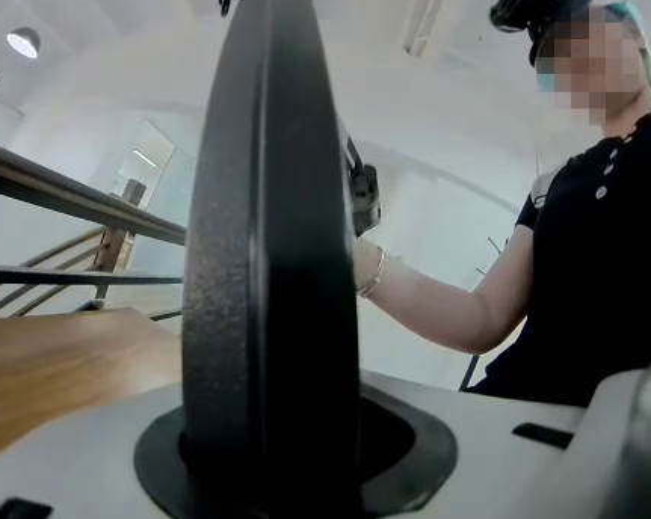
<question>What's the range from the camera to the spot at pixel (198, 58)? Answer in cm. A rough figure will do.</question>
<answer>Around 177 centimetres.</answer>
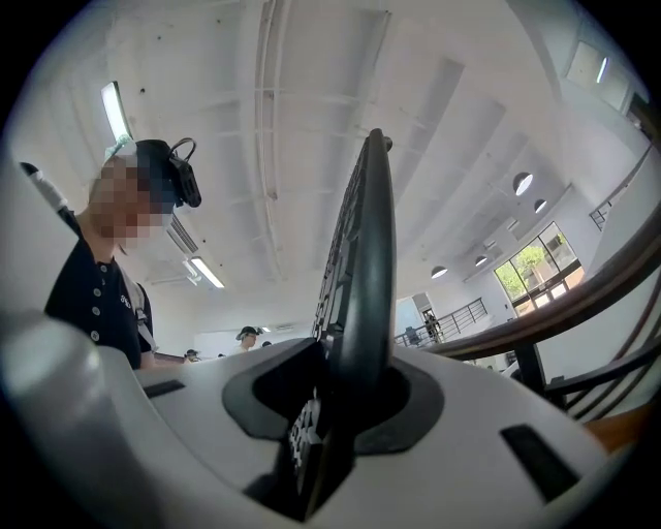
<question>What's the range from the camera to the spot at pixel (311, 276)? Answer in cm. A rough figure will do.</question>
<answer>Around 473 centimetres.</answer>
